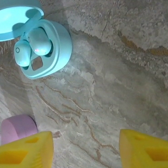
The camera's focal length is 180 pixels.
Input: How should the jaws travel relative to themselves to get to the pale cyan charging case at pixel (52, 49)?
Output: 2.4 cm left; 3.2 cm up; 5.3 cm forward.
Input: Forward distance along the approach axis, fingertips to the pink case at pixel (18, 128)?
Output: 6.0 cm.
